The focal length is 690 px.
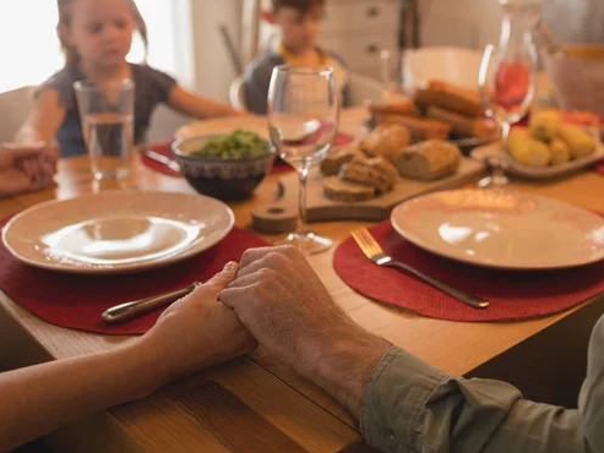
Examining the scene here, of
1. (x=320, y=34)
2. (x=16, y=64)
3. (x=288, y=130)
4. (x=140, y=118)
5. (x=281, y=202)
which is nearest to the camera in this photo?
(x=288, y=130)

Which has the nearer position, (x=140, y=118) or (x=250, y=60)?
(x=140, y=118)

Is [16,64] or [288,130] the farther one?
[16,64]

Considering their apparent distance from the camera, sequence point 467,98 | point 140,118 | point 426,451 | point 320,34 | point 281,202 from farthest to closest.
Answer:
1. point 320,34
2. point 140,118
3. point 467,98
4. point 281,202
5. point 426,451

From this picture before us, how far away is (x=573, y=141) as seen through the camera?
1432mm

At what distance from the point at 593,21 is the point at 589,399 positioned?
3456 mm

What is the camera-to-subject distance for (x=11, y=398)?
64 cm

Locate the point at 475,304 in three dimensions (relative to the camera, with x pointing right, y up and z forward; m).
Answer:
(0.22, -0.10, 0.86)

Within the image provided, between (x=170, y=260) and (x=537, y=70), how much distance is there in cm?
80

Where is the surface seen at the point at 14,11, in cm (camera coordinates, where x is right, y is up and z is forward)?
(-114, 85, 275)

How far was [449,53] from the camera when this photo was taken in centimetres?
255

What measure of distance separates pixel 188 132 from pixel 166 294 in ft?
2.64

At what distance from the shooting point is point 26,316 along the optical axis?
834 millimetres

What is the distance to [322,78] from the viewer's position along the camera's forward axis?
96cm

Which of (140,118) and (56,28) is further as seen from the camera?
(140,118)

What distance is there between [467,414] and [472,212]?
0.53 m

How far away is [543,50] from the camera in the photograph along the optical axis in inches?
71.6

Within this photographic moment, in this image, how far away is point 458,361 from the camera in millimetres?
746

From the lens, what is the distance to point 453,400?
653 mm

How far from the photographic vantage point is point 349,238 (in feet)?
3.52

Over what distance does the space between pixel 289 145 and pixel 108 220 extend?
322mm

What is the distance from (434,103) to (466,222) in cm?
57

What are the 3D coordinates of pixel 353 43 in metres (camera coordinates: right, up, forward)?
(0.27, 0.98, 3.68)
